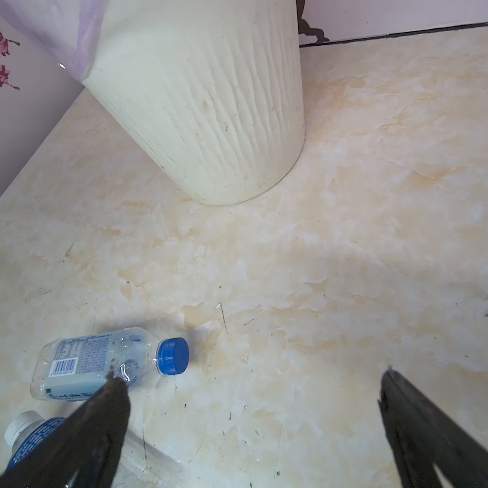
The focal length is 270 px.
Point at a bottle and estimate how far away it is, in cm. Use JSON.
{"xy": [76, 361], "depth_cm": 27.4}
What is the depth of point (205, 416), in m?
0.270
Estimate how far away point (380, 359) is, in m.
0.249
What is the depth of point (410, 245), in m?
0.288
